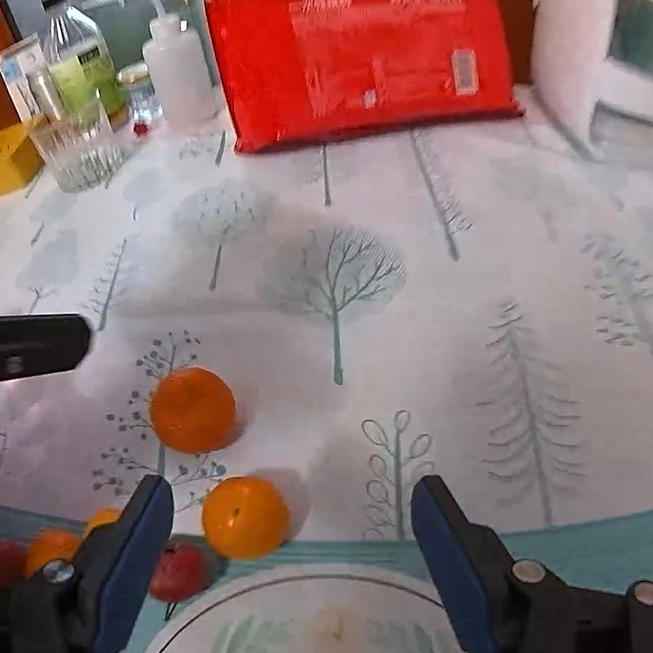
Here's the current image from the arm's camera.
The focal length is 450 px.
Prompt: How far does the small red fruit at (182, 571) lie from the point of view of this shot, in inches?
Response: roughly 7.1 in

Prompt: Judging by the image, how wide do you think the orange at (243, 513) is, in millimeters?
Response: roughly 40 mm

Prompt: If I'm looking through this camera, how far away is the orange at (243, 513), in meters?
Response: roughly 0.186 m

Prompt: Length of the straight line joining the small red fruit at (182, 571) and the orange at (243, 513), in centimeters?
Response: roughly 4.1 cm

